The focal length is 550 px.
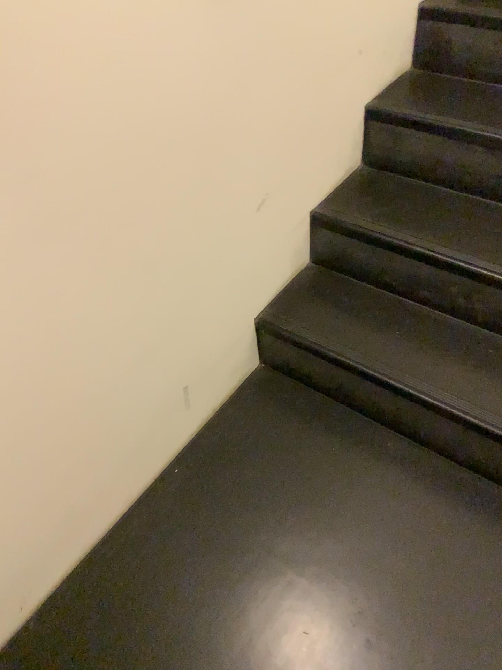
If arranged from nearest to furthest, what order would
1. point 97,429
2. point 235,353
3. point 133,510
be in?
point 97,429 → point 133,510 → point 235,353

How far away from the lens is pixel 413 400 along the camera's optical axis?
4.14 feet

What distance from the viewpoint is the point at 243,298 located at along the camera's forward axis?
4.48ft

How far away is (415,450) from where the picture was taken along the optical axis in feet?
4.37

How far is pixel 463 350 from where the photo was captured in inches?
51.1

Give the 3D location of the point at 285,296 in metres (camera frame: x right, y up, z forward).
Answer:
(0.09, 0.09, 1.48)

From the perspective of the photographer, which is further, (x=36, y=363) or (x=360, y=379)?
(x=360, y=379)

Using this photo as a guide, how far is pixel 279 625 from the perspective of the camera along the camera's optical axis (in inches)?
43.0

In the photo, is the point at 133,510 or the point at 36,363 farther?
the point at 133,510

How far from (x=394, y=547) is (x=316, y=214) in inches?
32.7

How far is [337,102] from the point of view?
1351 mm

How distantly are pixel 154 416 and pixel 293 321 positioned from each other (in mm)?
431

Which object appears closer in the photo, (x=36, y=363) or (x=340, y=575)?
(x=36, y=363)

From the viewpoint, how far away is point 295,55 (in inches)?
44.4

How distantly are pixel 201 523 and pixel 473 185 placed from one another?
107 cm

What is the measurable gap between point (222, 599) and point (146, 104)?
951 mm

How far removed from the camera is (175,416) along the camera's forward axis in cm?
131

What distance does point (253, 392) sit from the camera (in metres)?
1.50

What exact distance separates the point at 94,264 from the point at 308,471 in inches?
28.5

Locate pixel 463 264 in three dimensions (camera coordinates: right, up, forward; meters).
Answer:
(0.49, 0.15, 1.28)

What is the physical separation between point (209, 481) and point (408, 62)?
1.27 m

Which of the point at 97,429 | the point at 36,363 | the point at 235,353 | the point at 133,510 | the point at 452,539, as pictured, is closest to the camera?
the point at 36,363

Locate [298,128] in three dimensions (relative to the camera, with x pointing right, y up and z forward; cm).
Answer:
(11, 45, 125)
